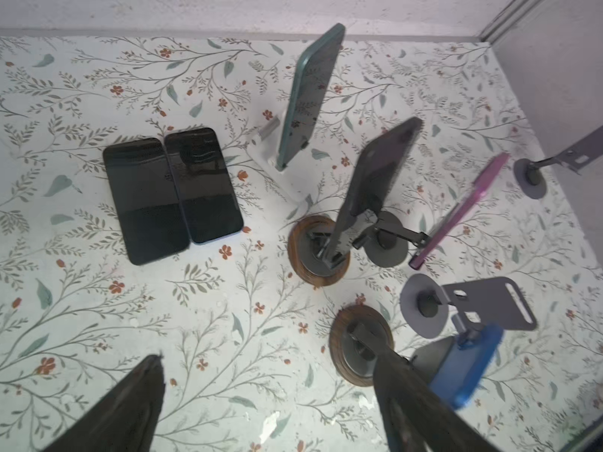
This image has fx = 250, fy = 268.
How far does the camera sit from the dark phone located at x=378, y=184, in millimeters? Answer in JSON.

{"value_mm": 230}

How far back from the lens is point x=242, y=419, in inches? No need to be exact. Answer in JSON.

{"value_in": 11}

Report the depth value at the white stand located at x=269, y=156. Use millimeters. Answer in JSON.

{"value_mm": 363}

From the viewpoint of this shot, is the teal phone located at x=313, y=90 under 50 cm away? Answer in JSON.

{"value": true}

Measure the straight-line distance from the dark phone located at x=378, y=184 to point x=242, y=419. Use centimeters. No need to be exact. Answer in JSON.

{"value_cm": 28}

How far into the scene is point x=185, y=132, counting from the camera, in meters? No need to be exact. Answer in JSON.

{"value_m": 0.33}

